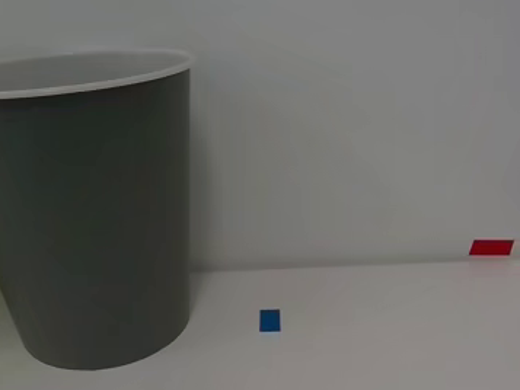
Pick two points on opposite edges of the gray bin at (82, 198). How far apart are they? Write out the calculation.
Real size ≈ 28.3 cm
Edges: (50, 57), (65, 367)
Size in the image = √((65 − 50)² + (367 − 57)²) = 310 px
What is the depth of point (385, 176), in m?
0.587
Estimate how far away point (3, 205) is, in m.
0.400
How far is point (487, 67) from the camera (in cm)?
53.4
